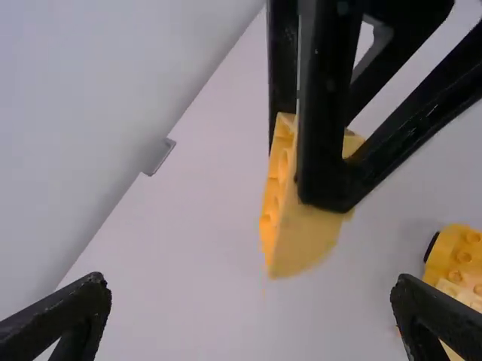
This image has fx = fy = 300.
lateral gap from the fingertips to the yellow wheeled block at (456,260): right by 15 cm
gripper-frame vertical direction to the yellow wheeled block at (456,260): down
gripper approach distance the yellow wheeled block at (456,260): 9 cm
